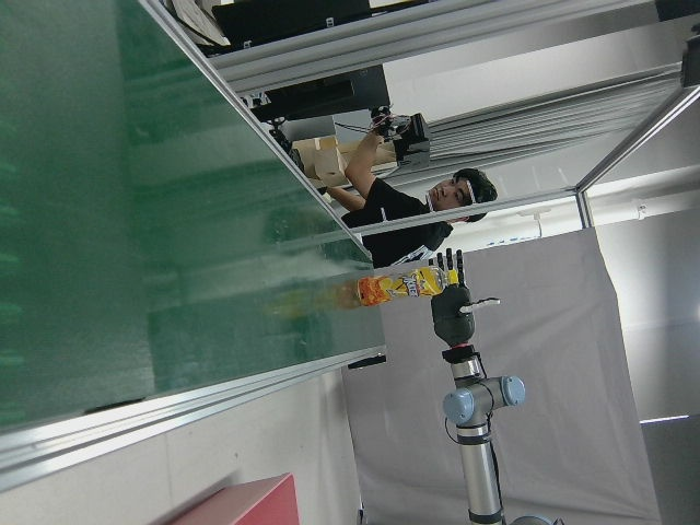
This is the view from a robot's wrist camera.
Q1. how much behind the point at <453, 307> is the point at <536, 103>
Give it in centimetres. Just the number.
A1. 127

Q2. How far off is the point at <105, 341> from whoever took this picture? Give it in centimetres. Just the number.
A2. 23

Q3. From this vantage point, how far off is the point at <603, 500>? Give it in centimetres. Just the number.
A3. 154

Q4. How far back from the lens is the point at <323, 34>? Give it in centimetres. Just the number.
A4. 62

